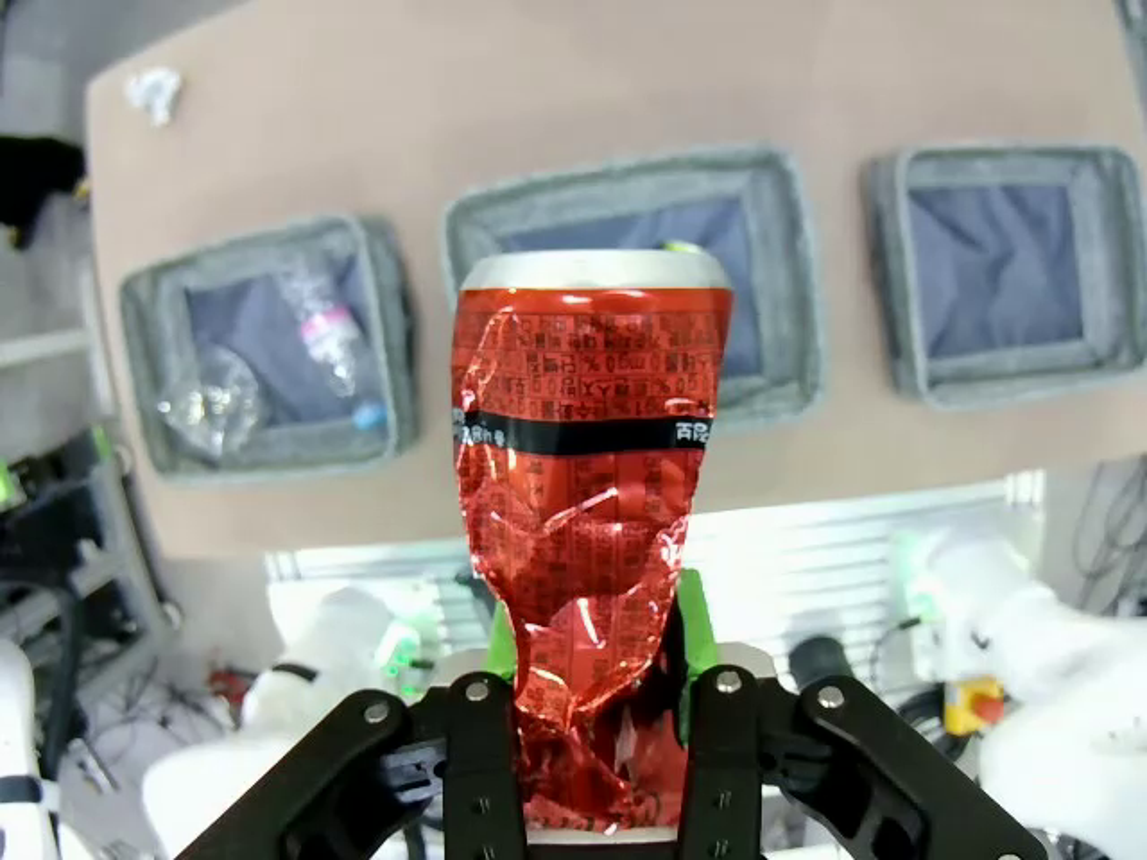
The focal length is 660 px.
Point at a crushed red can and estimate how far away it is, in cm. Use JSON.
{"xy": [586, 350], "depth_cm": 9.7}
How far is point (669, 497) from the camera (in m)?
0.10
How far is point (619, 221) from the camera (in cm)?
54.6
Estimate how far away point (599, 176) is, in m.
0.49
